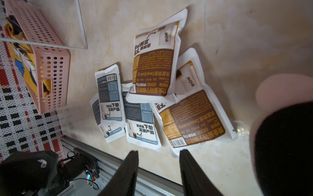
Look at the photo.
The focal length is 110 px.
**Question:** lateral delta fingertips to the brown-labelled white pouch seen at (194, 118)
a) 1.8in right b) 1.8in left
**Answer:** a) 1.8in right

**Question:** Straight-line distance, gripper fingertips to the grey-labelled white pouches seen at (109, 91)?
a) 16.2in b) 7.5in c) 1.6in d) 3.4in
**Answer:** b) 7.5in

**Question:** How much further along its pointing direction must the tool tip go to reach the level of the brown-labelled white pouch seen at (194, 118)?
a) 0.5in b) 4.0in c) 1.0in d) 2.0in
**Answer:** d) 2.0in

